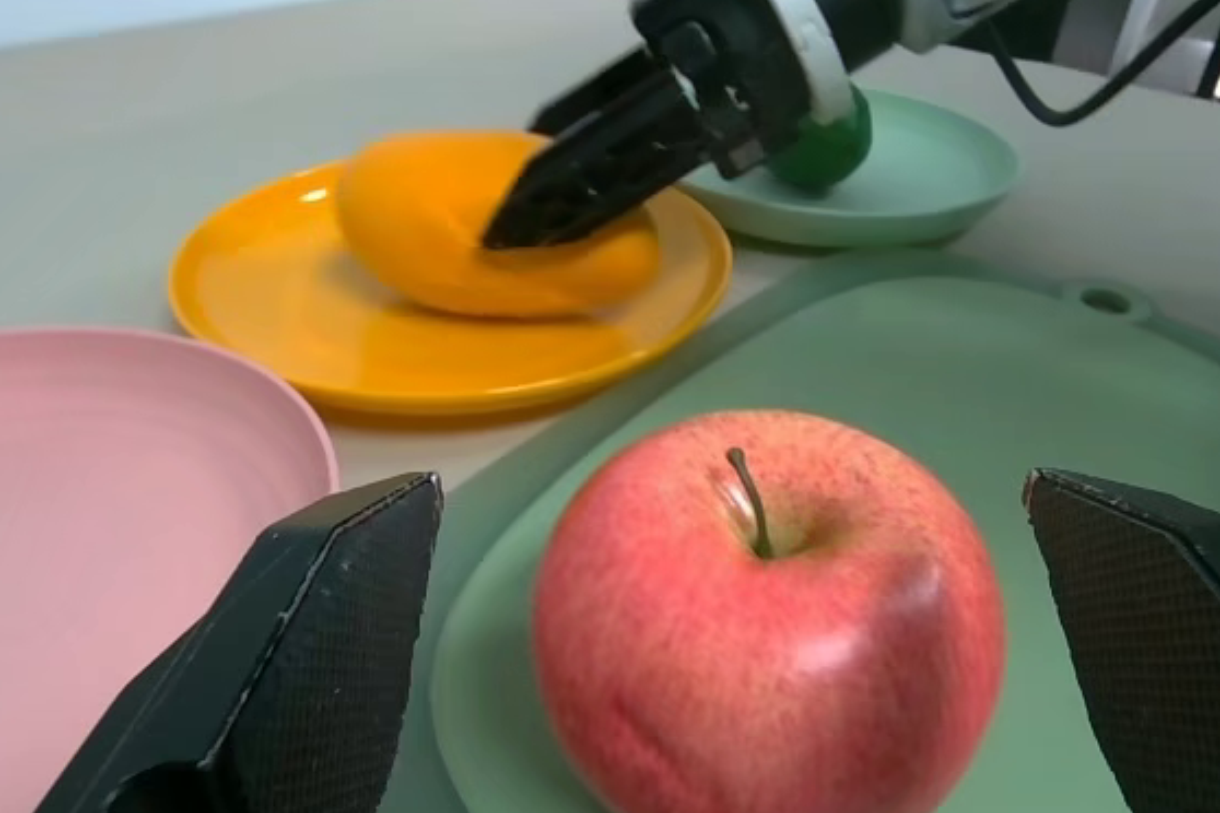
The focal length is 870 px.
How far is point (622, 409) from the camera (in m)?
0.26
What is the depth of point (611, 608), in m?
0.12
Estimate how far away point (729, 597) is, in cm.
11.6
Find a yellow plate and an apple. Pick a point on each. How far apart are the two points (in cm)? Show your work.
Yellow plate: at (267, 285), depth ≈ 30.0 cm
Apple: at (768, 613), depth ≈ 11.4 cm
Gap in the image plane ≈ 16.9 cm
Depth gap = 30.0 − 11.4 = 18.6 cm
Distance = √(gap in the image plane² + depth gap²) = √(16.9² + 18.6²) = 25.1 cm
